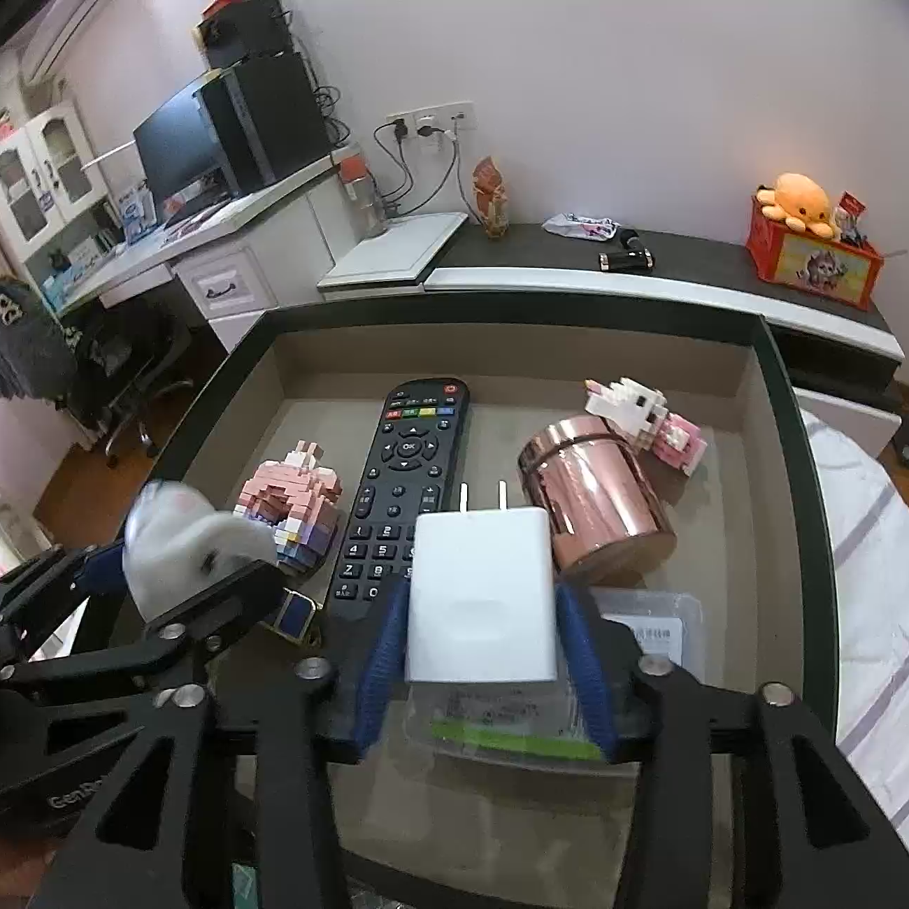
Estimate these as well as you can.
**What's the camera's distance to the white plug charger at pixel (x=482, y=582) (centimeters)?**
Roughly 11 centimeters from the viewpoint.

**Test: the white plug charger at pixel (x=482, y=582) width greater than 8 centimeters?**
no

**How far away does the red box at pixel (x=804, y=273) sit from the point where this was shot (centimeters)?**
Depth: 72 centimeters.

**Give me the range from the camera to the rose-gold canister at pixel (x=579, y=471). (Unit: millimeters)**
142 millimeters or so.

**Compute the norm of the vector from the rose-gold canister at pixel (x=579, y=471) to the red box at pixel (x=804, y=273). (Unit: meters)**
Estimated: 1.05 meters.

